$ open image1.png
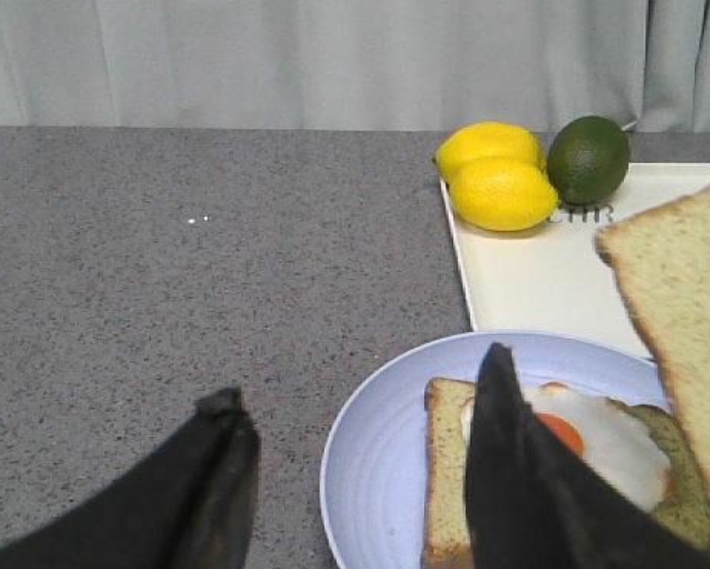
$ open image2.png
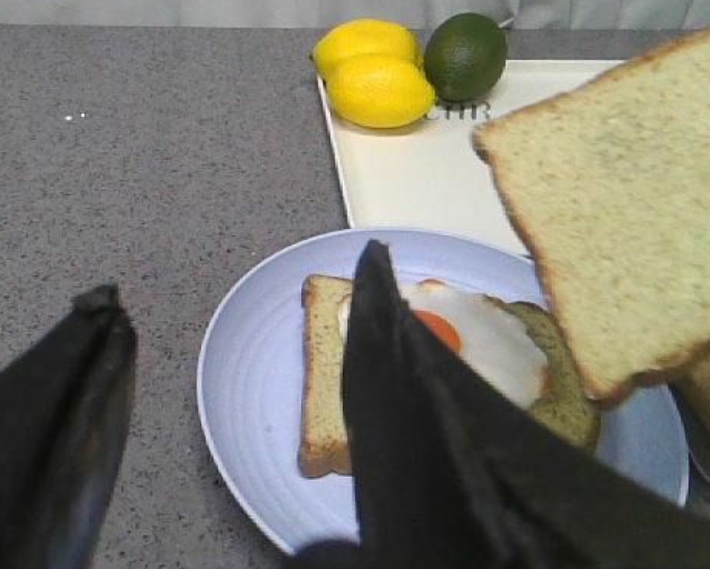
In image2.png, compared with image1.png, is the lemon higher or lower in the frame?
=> Higher
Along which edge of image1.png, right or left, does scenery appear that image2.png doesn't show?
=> Left
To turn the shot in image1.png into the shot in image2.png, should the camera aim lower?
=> Yes
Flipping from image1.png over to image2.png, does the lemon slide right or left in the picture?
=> Left
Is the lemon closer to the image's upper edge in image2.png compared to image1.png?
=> Yes
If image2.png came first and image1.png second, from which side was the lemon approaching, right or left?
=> Left
